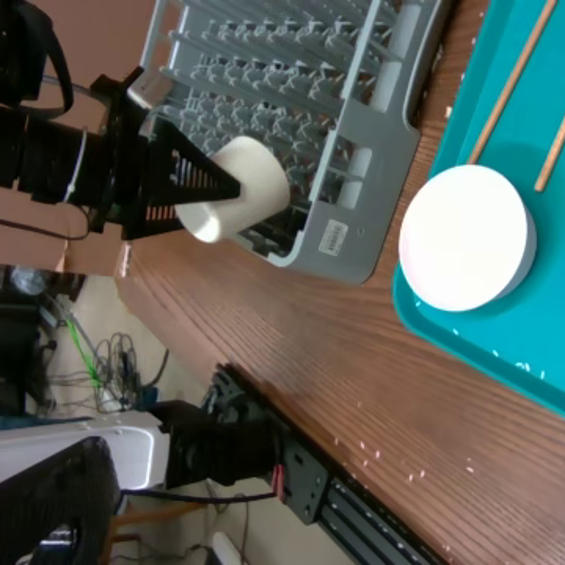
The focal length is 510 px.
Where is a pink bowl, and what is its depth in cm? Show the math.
Location: (466, 236)
Opposite edges: (402, 269), (526, 207)
Size in the image = √((526 − 402)² + (269 − 207)²) = 139 px
Physical size ≈ 11.8 cm
Distance from the camera = focal length × physical size / size in the image = 510 × 11.8 / 139 = 43.3 cm
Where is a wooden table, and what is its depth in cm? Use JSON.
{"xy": [407, 455], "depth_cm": 48.8}
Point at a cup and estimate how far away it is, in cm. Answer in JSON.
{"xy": [248, 182], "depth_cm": 45.1}
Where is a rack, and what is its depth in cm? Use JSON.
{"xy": [297, 79], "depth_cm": 63.1}
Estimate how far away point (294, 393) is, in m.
0.608
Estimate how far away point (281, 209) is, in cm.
48.7
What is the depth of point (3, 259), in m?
0.823
